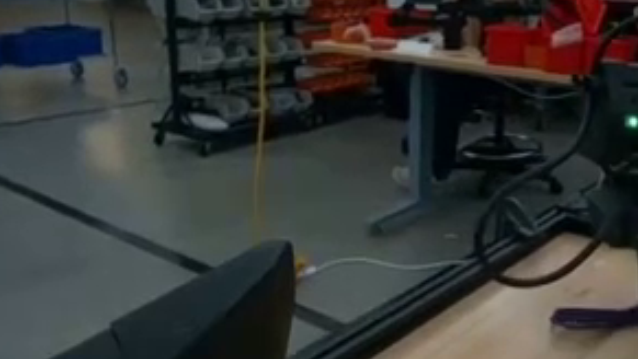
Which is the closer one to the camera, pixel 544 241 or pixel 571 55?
pixel 544 241

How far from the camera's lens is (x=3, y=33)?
5.486 m

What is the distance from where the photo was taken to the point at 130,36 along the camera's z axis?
6242 mm

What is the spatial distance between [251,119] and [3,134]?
1549 millimetres

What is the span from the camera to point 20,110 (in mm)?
5444

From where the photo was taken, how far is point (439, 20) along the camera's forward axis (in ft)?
9.756

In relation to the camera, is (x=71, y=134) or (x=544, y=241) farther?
(x=71, y=134)

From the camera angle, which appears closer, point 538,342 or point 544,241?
point 538,342

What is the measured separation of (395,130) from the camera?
15.957ft

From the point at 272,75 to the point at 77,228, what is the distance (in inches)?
79.45

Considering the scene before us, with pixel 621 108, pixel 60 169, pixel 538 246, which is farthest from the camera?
pixel 60 169

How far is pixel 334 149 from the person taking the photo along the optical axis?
4.433 m

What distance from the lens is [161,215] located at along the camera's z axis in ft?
11.247

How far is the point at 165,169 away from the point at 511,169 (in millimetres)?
1914

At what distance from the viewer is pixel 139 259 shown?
298.2cm

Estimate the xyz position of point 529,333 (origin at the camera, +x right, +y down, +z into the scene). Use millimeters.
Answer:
(176, 129, 576)

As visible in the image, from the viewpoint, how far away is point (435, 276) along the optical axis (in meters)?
0.660

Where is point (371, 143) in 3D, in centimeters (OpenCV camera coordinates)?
(35.3, -23.4, 457.7)

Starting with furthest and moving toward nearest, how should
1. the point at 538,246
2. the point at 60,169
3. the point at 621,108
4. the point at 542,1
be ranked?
1. the point at 60,169
2. the point at 542,1
3. the point at 538,246
4. the point at 621,108

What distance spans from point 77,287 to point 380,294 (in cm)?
109.5

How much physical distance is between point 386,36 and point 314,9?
198.1 centimetres

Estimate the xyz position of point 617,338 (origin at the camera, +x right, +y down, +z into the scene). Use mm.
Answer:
(247, 133, 561)

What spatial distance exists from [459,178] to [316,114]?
1539 millimetres
